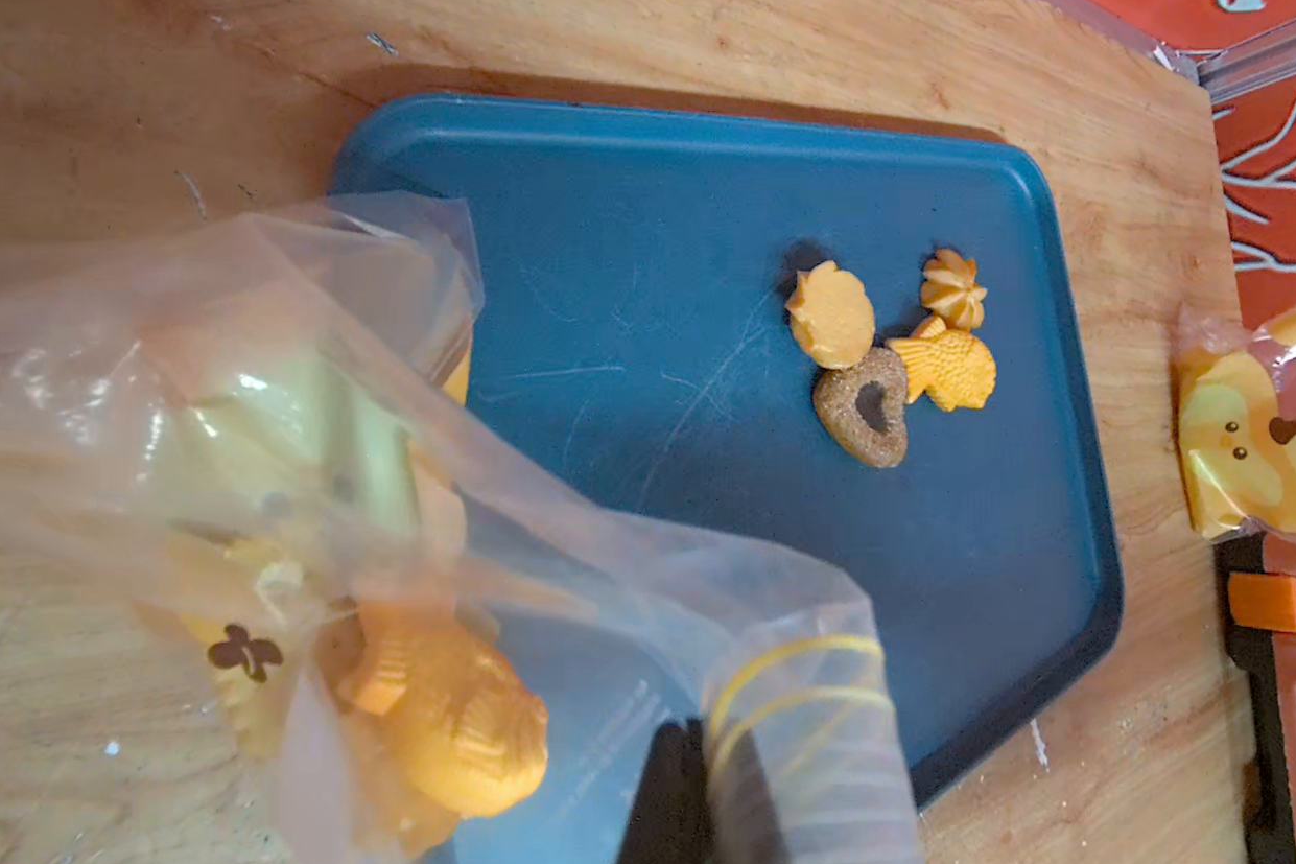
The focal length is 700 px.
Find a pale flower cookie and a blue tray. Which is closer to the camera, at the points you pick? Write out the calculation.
Pale flower cookie: at (828, 310), depth ≈ 28.3 cm
Blue tray: at (648, 218), depth ≈ 25.6 cm
Depths: 25.6 < 28.3
Closer to the camera: blue tray
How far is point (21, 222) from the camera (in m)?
0.161
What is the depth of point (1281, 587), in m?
0.476
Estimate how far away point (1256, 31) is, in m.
0.629
